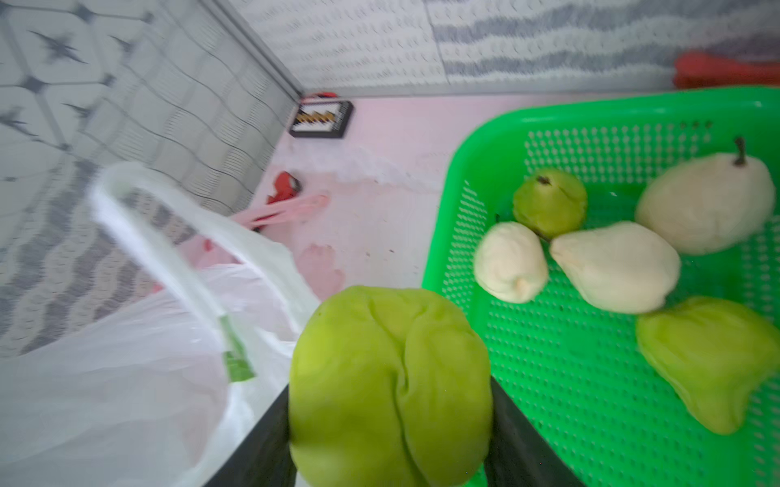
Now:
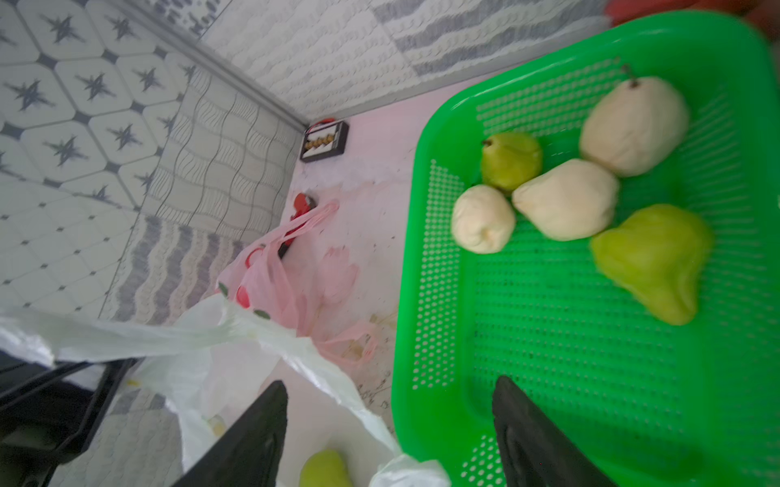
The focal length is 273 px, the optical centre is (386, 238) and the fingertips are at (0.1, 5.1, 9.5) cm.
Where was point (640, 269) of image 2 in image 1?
[704, 373]
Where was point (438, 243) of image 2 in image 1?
[456, 279]
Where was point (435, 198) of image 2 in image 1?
[462, 226]
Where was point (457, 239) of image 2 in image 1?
[481, 280]
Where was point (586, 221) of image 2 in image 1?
[644, 300]
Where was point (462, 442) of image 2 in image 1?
out of view
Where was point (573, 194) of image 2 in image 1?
[636, 267]
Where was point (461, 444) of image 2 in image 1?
out of view
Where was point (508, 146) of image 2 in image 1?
[562, 189]
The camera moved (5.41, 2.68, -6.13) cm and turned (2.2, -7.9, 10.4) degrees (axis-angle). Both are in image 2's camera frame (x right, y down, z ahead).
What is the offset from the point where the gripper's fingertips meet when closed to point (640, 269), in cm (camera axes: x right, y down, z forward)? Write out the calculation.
Match in image 1: (704, 373)
Lens distortion: small
Corrected for the turn = (704, 373) rotated by (-2.2, 7.9, -10.4) degrees = (845, 339)
Shift in x = 845 − 640 = 205 px
Pixels from centre = 845 − 386 = 459 px
Depth = (focal length × move right − pixels from centre × move ahead) ÷ shift = (273 × 5.41 − 459 × (-6.13)) ÷ 205 = (1476.93 − (-2813.67)) ÷ 205 = 4290.6 ÷ 205 = 20.9 cm
Right of the camera = (x − centre x) × depth ÷ focal length = (640 − 386) × 20.9 ÷ 273 = 19.4 cm
Down from the camera = (y − centre y) × depth ÷ focal length = (269 − 238) × 20.9 ÷ 273 = 2.4 cm
From the fingertips = (right, down, depth) − fingertips = (19.4, 2.4, 20.9) − (0.1, 5.1, 9.5) = (19.3, -2.7, 11.4) cm
Would closing now pinch that exact spot? no
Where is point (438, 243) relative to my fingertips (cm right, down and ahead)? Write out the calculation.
Match in image 1: (456, 279)
Lens distortion: small
Corrected for the turn = (456, 279) rotated by (-2.2, 7.9, -10.4) degrees = (506, 274)
Shift in x = 506 − 438 = 68 px
Pixels from centre = 506 − 386 = 120 px
Depth = (focal length × move right − pixels from centre × move ahead) ÷ shift = (273 × 5.41 − 120 × (-6.13)) ÷ 68 = (1476.93 − (-735.6)) ÷ 68 = 2212.53 ÷ 68 = 32.5 cm
Right of the camera = (x − centre x) × depth ÷ focal length = (438 − 386) × 32.5 ÷ 273 = 6.2 cm
Down from the camera = (y − centre y) × depth ÷ focal length = (243 − 238) × 32.5 ÷ 273 = 0.6 cm
From the fingertips = (right, down, depth) − fingertips = (6.2, 0.6, 32.5) − (0.1, 5.1, 9.5) = (6.1, -4.5, 23.0) cm
Would closing now pinch that exact spot? no
